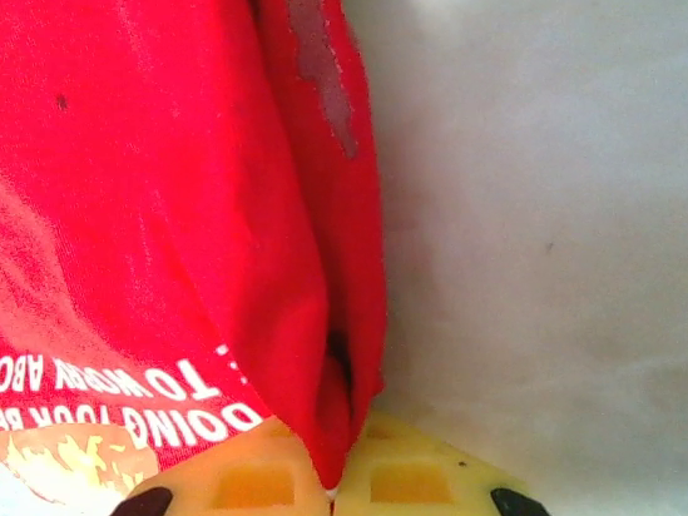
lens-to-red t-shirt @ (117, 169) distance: 8 cm
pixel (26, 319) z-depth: 11 cm
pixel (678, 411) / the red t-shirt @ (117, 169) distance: 9 cm
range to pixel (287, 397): 6 cm
